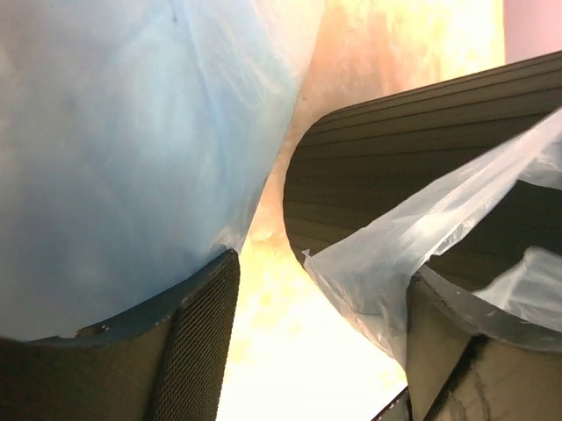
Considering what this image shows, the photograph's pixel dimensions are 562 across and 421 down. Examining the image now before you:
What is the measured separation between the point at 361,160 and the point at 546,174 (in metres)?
0.13

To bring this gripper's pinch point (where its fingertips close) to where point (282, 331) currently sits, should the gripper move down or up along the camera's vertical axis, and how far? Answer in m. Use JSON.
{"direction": "down", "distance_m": 0.092}

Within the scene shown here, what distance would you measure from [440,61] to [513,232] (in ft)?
1.23

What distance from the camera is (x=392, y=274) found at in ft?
0.42

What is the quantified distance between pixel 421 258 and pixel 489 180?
0.134ft

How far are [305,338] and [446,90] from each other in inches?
9.95

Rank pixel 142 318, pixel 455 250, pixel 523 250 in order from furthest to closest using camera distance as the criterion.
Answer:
pixel 455 250, pixel 523 250, pixel 142 318

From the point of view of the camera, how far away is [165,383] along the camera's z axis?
8.0cm

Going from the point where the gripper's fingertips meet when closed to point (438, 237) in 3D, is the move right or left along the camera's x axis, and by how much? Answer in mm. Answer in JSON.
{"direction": "right", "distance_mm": 41}

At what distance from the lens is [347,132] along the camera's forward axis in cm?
29.1

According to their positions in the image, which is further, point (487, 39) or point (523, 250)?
point (487, 39)

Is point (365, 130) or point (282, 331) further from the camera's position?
point (282, 331)

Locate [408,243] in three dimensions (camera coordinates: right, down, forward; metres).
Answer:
(0.045, 0.012, 0.130)

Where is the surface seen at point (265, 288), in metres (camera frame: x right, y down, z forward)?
(-0.013, 0.068, 0.333)

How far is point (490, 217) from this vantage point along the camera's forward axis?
17.3 cm

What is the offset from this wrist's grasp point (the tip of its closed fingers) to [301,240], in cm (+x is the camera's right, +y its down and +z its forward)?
(0.4, 0.6, 17.5)

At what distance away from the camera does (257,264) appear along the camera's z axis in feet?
1.07

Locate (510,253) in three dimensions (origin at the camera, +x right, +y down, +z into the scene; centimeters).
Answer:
(10.5, 2.0, 16.4)

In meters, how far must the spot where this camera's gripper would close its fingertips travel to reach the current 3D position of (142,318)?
0.08

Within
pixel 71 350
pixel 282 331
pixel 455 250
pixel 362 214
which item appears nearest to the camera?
pixel 71 350

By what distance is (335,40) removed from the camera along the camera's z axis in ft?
1.18

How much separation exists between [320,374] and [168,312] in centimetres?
33.4

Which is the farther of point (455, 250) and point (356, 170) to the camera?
point (356, 170)

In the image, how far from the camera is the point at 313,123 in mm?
350

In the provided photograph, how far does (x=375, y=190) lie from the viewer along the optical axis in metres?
0.24

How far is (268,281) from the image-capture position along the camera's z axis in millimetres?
334

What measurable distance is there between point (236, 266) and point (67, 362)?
0.10 meters
